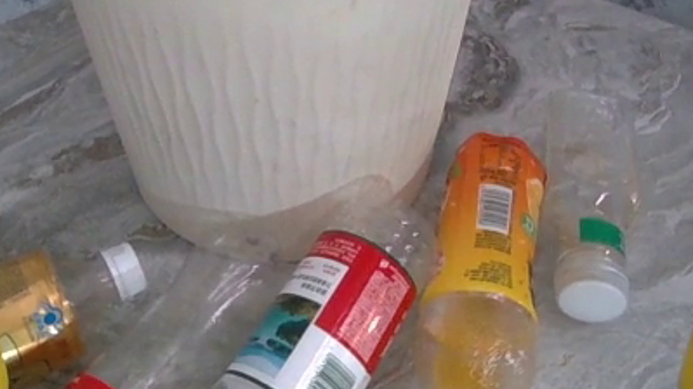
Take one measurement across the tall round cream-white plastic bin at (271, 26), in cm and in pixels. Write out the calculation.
Actual size ≈ 19.8 cm
Edge pixels: (98, 71), (450, 71)
Apparent size = 450 − 98 = 352 px
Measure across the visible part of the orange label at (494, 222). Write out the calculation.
Actual size ≈ 5.6 cm
Edge pixels: (441, 215), (538, 229)
Apparent size = √((538 − 441)² + (229 − 215)²) = 98 px
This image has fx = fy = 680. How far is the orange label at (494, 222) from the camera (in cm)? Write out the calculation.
Distance = focal length × actual size ÷ apparent size = 680 × 5.6 ÷ 98 = 38.9 cm
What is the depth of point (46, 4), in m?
0.662
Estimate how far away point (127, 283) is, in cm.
38.2
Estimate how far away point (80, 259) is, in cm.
43.6
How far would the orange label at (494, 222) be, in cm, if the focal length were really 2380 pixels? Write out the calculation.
Distance = focal length × actual size ÷ apparent size = 2380 × 5.6 ÷ 98 = 136.0 cm
